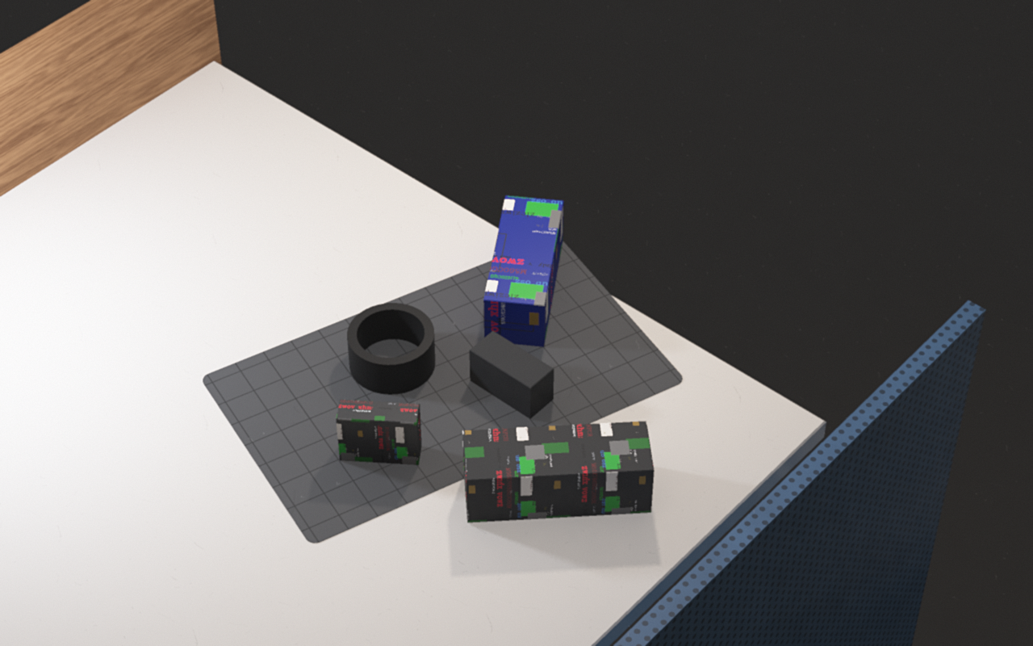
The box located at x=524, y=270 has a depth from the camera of 2.39 m.
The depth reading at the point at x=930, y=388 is 2.05 m.
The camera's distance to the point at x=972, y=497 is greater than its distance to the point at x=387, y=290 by 0.73 m.
